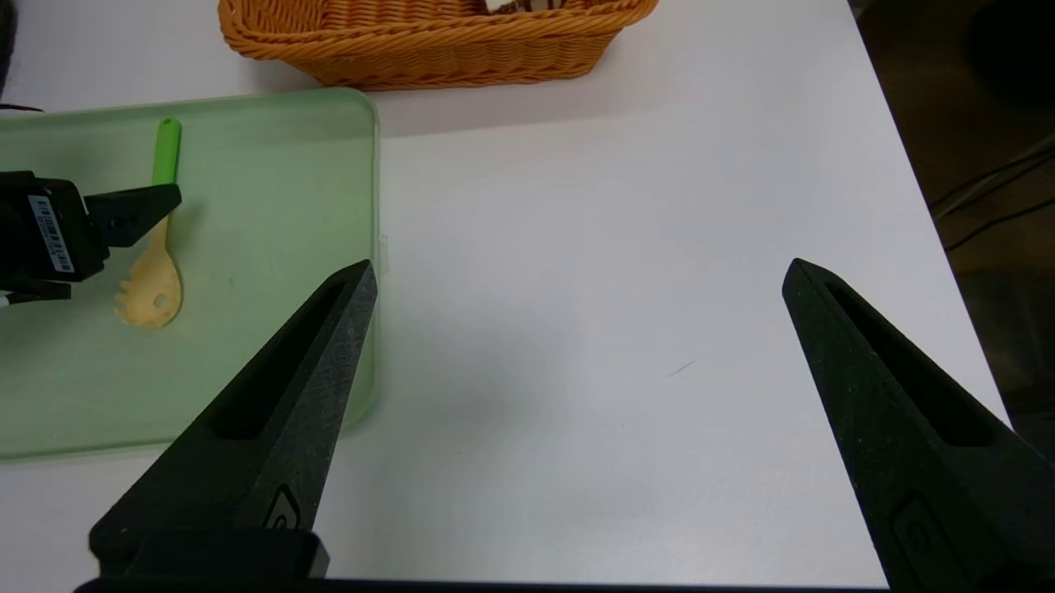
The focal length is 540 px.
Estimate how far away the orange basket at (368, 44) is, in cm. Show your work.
True size ≈ 25.8 cm
Edge pixels: (229, 45), (607, 45)
Apparent size = 607 − 229 = 378 px
Depth = focal length × true size ÷ apparent size = 540 × 25.8 ÷ 378 = 36.9 cm
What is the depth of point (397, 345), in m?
0.364
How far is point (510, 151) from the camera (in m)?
0.415
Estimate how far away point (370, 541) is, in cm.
32.1
